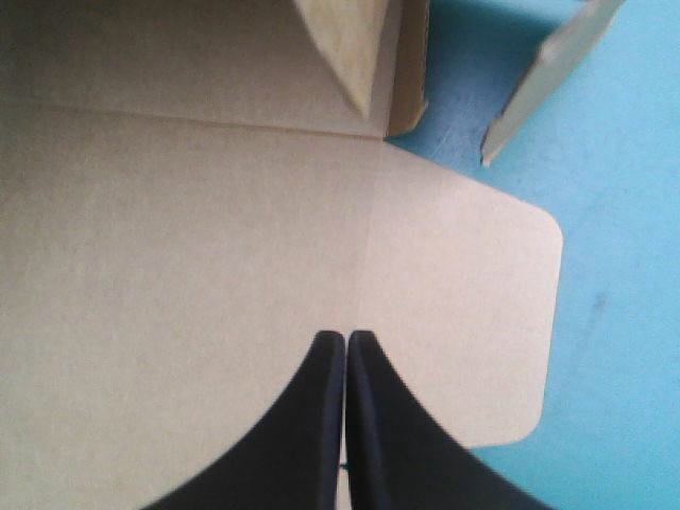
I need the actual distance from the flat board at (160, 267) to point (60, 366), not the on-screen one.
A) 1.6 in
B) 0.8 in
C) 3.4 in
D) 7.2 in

C

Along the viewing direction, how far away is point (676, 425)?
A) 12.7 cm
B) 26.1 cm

B

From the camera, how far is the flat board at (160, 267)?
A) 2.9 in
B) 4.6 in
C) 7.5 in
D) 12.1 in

D

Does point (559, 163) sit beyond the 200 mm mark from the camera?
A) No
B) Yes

B

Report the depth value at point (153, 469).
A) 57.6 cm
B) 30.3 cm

B

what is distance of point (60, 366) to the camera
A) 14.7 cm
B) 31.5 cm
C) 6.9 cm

B

